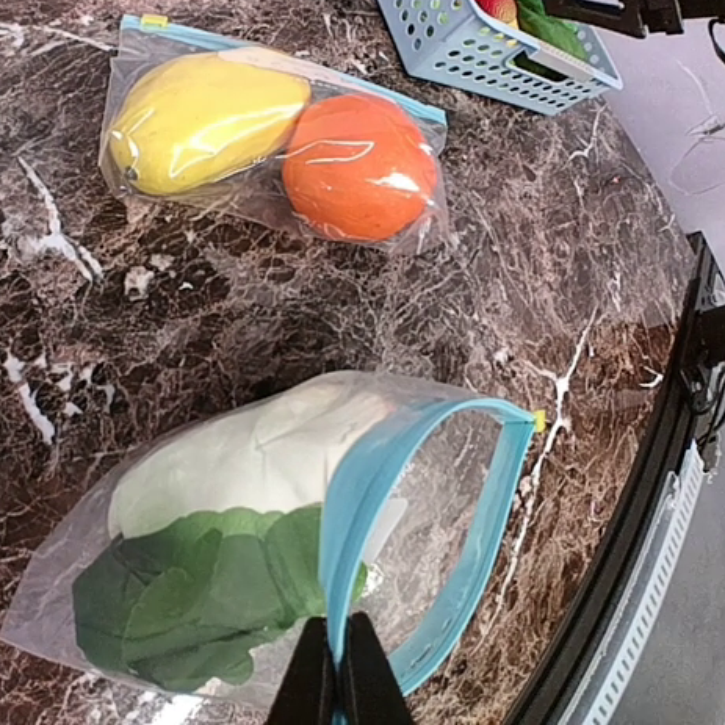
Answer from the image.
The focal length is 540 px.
Q: The orange ball seen at (359,162): how wide? (in meters) A rough figure will do.
A: About 0.07m
Q: Work out whether the orange ball seen at (359,162) or the basket seen at (450,44) is the more distant one.
A: The basket
Q: What is the distance between the basket seen at (450,44) and the blue zipper strip seen at (194,36), measured point to point? (in meters) A rough figure will do.
A: About 0.17m
